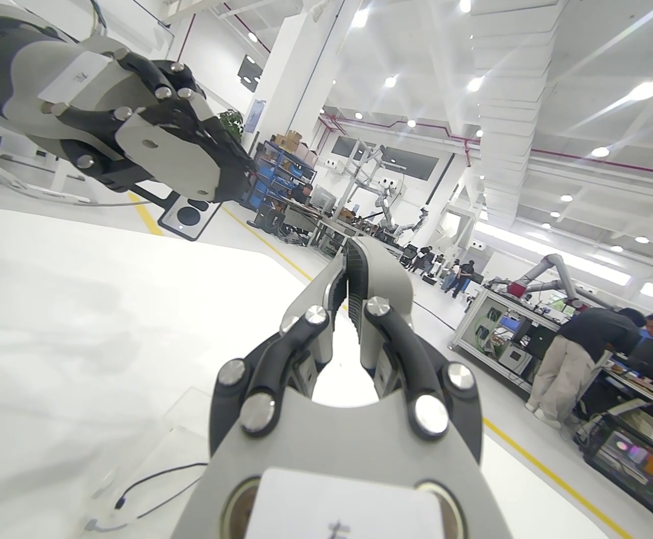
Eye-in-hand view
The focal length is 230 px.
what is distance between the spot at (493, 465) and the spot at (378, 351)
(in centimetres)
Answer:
roughly 50.3cm
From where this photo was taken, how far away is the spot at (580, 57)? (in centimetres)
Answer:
roughly 315.1cm
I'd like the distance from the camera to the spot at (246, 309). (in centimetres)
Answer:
roughly 46.9cm
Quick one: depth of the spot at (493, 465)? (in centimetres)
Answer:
roughly 38.6cm
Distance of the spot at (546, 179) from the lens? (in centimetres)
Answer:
roughly 519.8cm
